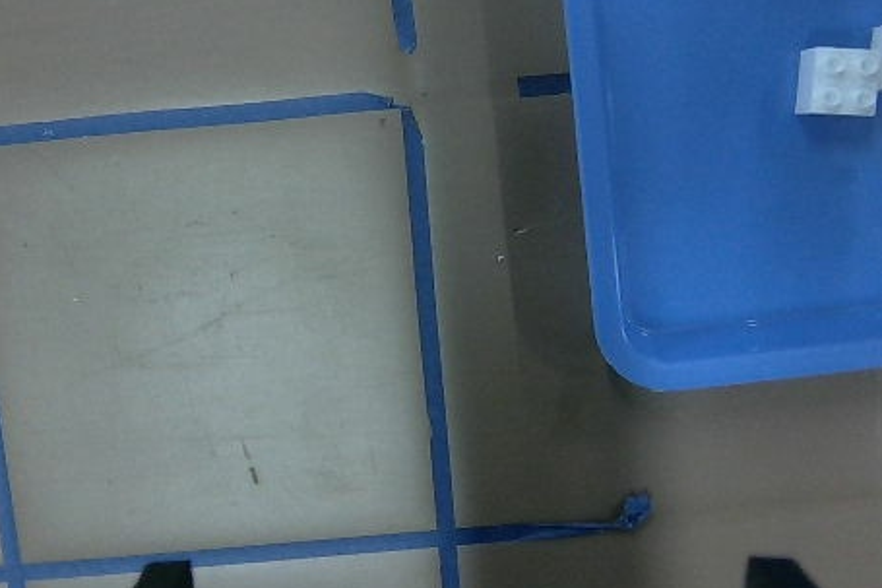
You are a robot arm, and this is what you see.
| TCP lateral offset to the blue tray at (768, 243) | right by 176 millimeters |
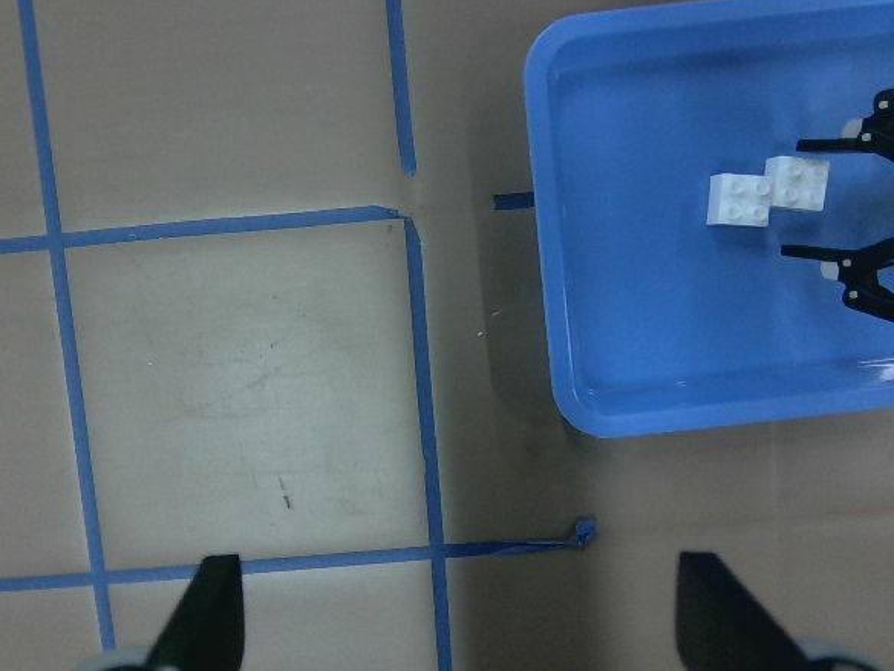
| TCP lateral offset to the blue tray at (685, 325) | right by 173 millimeters |
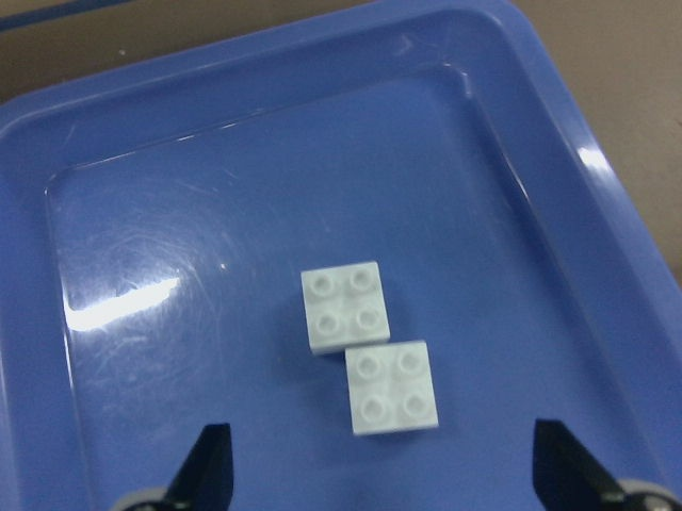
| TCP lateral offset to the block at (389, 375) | right by 6 millimeters |
